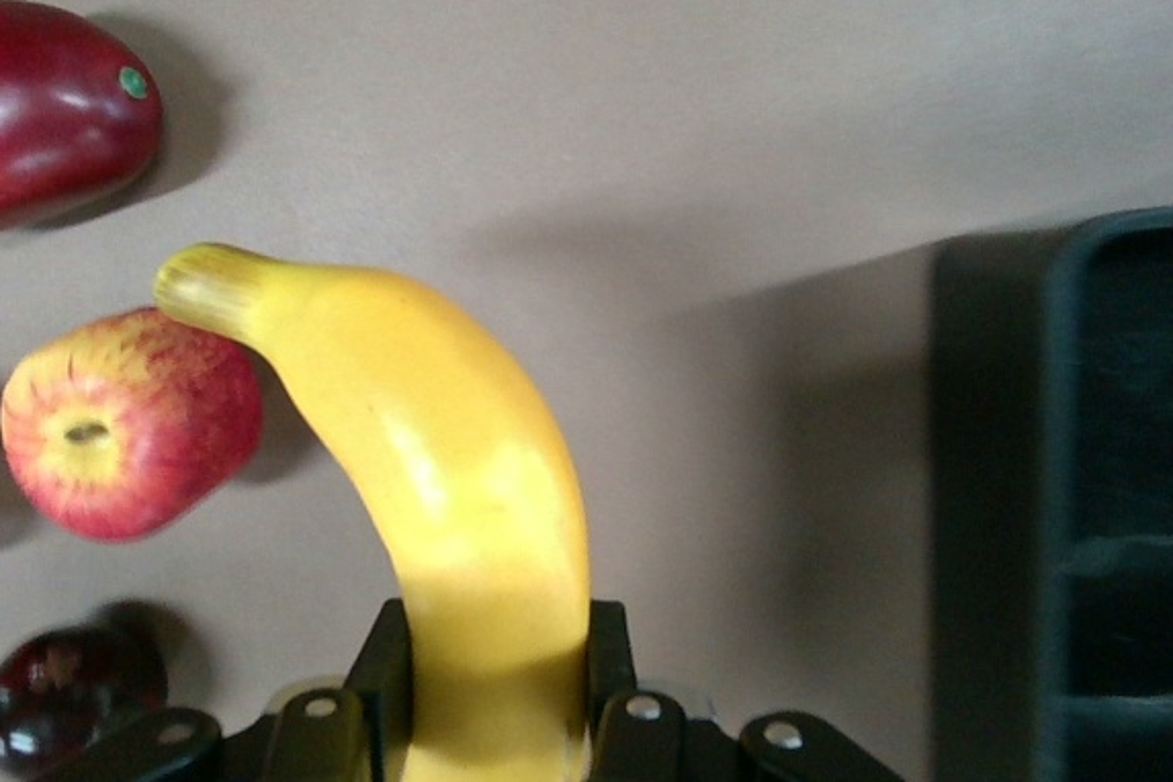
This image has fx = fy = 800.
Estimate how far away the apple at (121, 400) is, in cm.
24.0
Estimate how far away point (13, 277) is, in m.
0.297
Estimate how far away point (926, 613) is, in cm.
27.8
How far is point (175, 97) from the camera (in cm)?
27.3
